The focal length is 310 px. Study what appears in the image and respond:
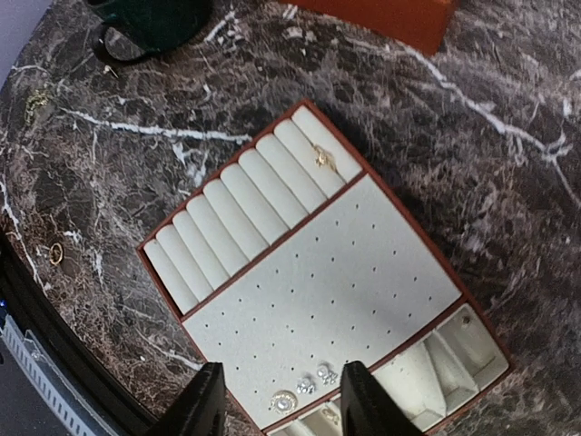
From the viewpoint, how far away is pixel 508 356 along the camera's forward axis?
0.137m

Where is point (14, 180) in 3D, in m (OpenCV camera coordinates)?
(-0.344, -0.050, 0.297)

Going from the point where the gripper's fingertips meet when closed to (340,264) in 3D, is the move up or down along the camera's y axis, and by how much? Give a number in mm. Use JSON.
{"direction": "up", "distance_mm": 27}

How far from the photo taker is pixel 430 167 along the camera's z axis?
18.2 cm

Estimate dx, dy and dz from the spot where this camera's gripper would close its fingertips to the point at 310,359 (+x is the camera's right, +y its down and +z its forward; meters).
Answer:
(0.016, 0.028, 0.072)

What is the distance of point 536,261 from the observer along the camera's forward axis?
0.156 m

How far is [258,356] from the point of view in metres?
0.173

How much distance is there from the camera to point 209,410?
0.074 meters

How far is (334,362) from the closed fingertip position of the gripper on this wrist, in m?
0.080

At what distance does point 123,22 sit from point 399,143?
22.5 centimetres

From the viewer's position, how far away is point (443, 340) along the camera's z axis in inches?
5.85

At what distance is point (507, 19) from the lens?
172 millimetres

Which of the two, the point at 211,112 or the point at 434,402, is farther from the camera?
the point at 211,112

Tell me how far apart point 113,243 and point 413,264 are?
0.750 ft

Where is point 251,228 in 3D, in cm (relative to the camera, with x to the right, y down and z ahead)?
(-1.8, 0.6, 18.4)

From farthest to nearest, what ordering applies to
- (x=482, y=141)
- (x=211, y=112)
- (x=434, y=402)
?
1. (x=211, y=112)
2. (x=482, y=141)
3. (x=434, y=402)

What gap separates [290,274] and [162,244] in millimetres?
90

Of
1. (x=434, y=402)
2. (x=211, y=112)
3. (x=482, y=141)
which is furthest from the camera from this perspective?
(x=211, y=112)

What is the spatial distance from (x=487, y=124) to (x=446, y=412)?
7.33 inches

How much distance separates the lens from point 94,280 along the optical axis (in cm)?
23.9

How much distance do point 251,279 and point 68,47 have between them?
39.0 cm

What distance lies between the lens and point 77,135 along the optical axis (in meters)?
0.267

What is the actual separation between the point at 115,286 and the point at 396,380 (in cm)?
22.3

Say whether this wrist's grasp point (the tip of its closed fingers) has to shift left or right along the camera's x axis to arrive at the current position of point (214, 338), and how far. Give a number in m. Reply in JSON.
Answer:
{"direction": "left", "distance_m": 0.042}

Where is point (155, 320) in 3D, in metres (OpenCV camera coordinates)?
(-0.098, 0.078, 0.219)

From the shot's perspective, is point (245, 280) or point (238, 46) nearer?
point (245, 280)

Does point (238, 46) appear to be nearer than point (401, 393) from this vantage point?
No
